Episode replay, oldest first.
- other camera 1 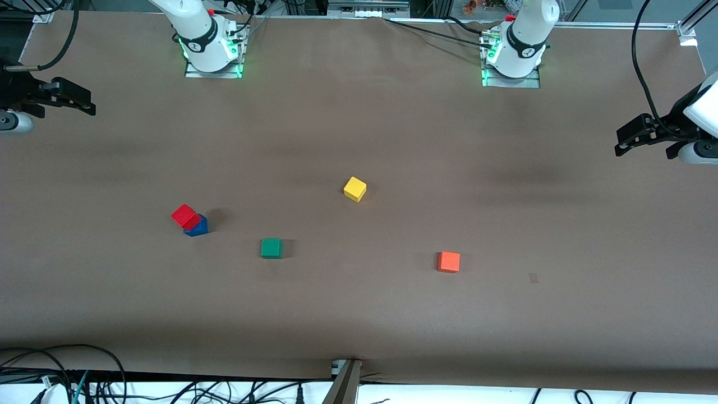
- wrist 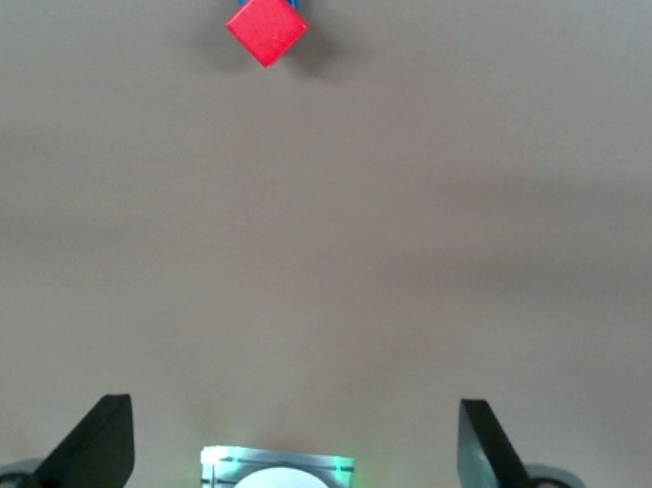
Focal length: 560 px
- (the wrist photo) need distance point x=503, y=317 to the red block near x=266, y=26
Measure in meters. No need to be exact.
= 0.42
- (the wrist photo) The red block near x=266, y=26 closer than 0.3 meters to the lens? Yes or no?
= no
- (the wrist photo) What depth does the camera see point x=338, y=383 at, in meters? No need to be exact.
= 0.68
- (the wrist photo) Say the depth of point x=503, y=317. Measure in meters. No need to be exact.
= 0.65
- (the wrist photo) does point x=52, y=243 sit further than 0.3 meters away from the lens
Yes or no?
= yes
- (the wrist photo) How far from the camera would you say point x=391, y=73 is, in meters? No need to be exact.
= 0.55
